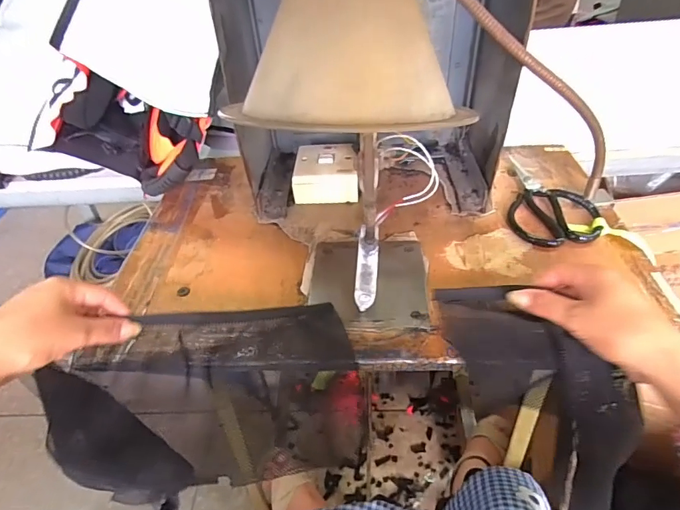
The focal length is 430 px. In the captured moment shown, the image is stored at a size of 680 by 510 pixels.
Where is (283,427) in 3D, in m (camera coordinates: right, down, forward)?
(-0.130, 0.400, 1.007)

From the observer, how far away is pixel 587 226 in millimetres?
519

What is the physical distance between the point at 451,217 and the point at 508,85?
16.5 centimetres

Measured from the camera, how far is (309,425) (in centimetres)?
112.5

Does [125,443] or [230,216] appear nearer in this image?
[125,443]

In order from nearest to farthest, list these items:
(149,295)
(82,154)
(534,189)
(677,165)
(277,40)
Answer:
(277,40)
(149,295)
(534,189)
(82,154)
(677,165)

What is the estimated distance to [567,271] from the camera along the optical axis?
40.2 cm

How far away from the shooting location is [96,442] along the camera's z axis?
1.472 feet

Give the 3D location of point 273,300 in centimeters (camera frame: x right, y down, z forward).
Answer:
(-7.2, 5.0, 47.2)

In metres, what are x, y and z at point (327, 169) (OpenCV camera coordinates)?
(-0.017, -0.114, 0.581)

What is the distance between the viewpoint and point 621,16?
86.40 inches

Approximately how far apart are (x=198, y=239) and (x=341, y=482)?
766mm

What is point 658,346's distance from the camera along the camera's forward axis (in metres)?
0.306

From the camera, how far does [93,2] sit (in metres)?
0.556

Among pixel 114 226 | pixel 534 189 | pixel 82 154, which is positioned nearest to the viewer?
pixel 534 189

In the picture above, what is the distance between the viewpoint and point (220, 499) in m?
1.026

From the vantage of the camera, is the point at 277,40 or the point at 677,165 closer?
the point at 277,40

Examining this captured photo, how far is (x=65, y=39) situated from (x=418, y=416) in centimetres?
107.3

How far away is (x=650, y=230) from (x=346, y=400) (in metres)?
0.808

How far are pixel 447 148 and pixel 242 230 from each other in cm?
34.2

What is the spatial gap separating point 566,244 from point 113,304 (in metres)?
0.488

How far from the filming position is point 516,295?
0.400 meters

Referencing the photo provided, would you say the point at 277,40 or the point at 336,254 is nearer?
the point at 277,40
